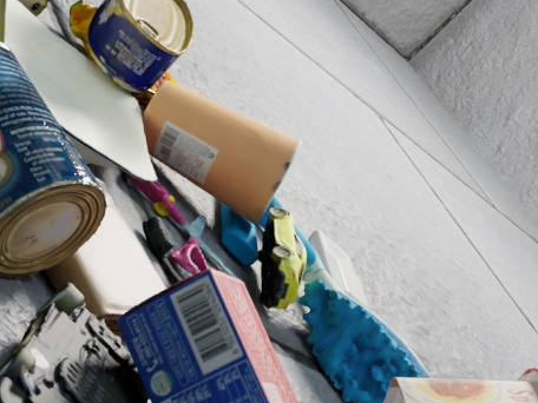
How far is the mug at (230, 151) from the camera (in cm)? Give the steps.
Opposite edges: (142, 111), (282, 180)
Actual size across the line of sight ≈ 12.7 cm
Size in pixels = √((282 - 142)² + (180 - 111)²) = 156 px
Focal length ≈ 1080 px
Depth = focal length × actual size / size in pixels = 1080 × 12.7 / 156 = 87.9 cm
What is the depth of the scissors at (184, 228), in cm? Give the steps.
Opposite edges: (127, 181), (256, 282)
Actual size across the line of sight ≈ 12.3 cm
Size in pixels = √((256 - 127)² + (282 - 181)²) = 164 px
Depth = focal length × actual size / size in pixels = 1080 × 12.3 / 164 = 81.0 cm
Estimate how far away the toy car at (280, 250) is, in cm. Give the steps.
Opposite edges: (283, 207), (283, 309)
Actual size across the line of sight ≈ 8.1 cm
Size in pixels = 309 - 207 = 102 px
Depth = focal length × actual size / size in pixels = 1080 × 8.1 / 102 = 85.8 cm
